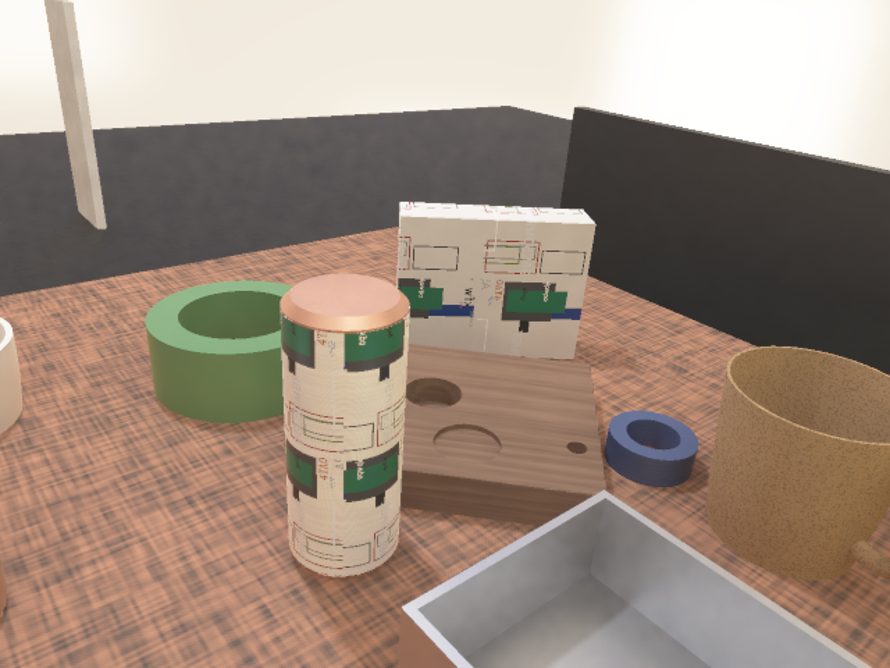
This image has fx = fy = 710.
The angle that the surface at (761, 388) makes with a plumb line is 5 degrees.
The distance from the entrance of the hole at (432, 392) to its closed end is 1.7 cm.
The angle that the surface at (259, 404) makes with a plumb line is 0 degrees.
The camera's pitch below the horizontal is 26 degrees.
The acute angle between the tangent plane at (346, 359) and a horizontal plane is 90 degrees.
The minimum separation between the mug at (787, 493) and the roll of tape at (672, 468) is 1.3 cm.
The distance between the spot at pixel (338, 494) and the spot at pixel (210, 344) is 16.7 cm.
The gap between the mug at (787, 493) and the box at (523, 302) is 15.2 cm.
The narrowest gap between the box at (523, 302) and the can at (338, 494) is 17.4 cm.
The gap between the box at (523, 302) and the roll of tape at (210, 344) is 5.4 cm.
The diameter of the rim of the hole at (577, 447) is 1.2 cm.
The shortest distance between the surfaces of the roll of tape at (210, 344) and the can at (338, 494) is 9.7 cm.
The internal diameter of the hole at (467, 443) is 3.8 cm.
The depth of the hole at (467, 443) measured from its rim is 0.3 cm.
